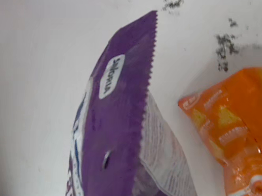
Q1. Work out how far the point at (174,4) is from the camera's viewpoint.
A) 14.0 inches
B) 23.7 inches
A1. A

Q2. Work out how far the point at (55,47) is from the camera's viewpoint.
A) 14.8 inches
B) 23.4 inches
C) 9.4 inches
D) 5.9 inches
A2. A

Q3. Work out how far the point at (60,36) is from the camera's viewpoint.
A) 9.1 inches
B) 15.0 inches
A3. B

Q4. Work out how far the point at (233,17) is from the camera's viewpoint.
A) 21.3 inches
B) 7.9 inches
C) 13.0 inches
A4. C

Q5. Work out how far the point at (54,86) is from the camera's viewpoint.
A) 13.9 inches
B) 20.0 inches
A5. A

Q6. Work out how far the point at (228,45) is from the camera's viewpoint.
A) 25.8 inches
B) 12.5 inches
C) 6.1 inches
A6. B

